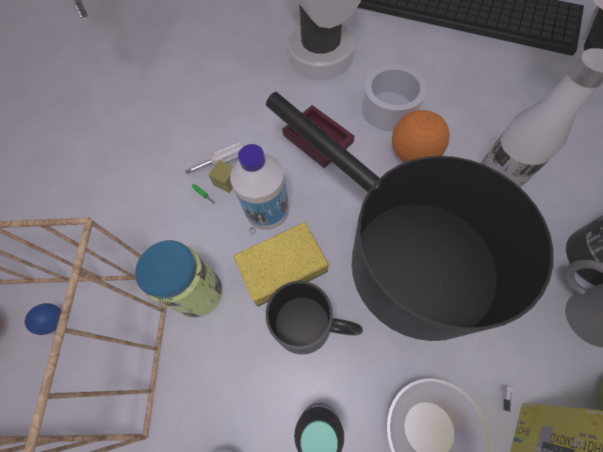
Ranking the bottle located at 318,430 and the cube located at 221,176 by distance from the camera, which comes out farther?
the cube
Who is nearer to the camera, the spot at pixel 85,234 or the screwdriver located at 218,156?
the spot at pixel 85,234
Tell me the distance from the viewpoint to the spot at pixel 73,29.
715 mm
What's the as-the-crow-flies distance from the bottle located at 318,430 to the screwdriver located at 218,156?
402 mm
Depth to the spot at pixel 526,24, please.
632 mm
